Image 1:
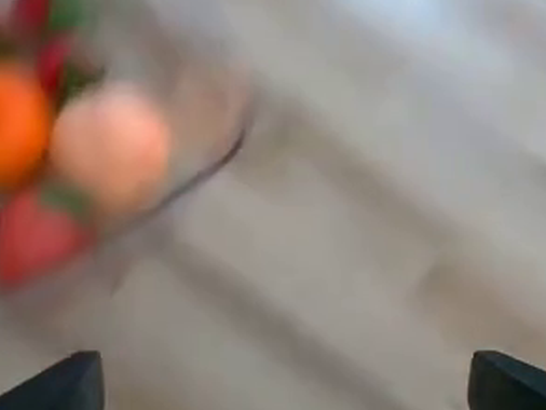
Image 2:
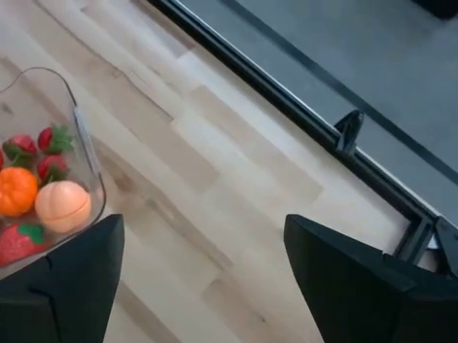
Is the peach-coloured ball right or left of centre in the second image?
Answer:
Left
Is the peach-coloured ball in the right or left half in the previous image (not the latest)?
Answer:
Left
